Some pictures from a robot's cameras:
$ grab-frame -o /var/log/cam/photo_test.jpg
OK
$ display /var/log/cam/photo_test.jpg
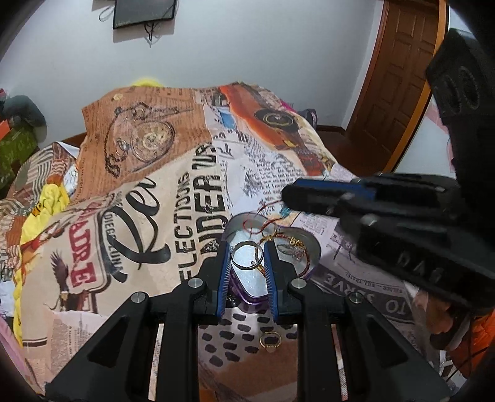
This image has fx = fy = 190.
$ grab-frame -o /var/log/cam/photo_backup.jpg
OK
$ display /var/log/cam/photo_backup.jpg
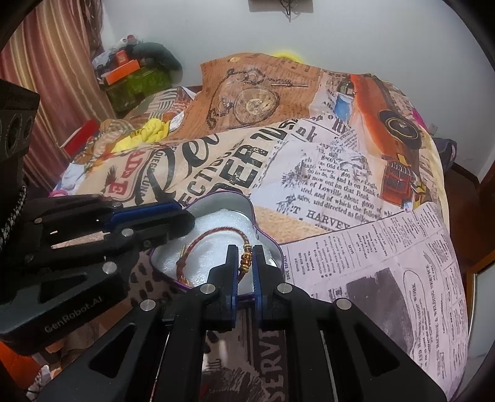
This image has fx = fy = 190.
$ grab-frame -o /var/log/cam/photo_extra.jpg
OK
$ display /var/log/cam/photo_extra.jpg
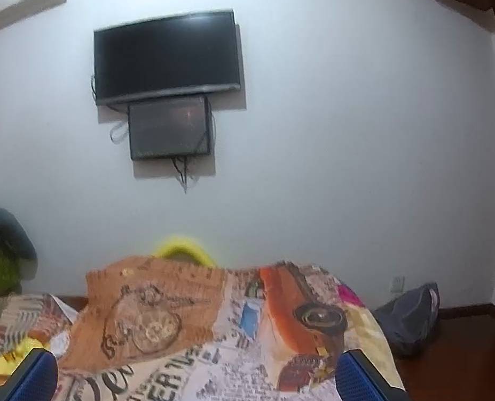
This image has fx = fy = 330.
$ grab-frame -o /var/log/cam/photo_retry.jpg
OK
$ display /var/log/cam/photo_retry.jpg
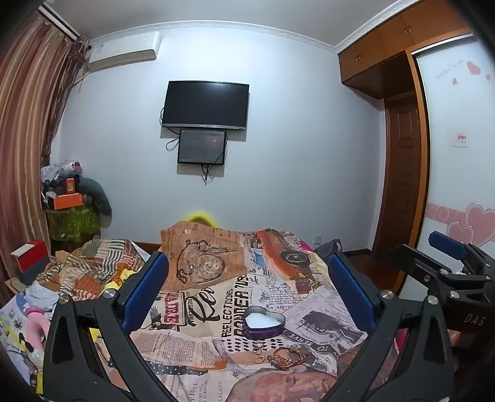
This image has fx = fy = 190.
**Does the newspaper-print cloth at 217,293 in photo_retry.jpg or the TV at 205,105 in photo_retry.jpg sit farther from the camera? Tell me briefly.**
The TV, by depth.

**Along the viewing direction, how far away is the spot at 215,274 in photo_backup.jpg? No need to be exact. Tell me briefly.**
That's 9cm.

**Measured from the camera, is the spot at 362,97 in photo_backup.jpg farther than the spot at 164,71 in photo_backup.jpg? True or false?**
false

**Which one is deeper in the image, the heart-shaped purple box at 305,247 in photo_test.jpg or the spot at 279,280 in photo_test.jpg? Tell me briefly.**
the heart-shaped purple box at 305,247 in photo_test.jpg

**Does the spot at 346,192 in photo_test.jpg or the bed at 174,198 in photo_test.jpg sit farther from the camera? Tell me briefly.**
the bed at 174,198 in photo_test.jpg

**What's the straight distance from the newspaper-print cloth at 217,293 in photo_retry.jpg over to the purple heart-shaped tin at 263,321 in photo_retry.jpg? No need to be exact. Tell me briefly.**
Around 21cm, point to point.

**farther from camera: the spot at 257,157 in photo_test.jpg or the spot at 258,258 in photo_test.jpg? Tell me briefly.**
The spot at 257,157 in photo_test.jpg is farther.

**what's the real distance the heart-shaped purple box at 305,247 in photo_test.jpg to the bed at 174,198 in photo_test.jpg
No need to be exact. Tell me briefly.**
I get 19cm.

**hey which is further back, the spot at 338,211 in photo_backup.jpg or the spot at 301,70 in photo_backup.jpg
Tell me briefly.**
The farther one is the spot at 301,70 in photo_backup.jpg.

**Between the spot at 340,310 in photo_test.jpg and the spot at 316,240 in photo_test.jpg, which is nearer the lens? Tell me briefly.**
The spot at 340,310 in photo_test.jpg is in front.

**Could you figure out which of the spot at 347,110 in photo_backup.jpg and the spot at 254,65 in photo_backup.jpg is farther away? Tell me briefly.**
Probably the spot at 254,65 in photo_backup.jpg.

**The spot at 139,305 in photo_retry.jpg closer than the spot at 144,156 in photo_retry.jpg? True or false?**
true

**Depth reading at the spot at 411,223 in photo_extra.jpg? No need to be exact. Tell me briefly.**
168cm.

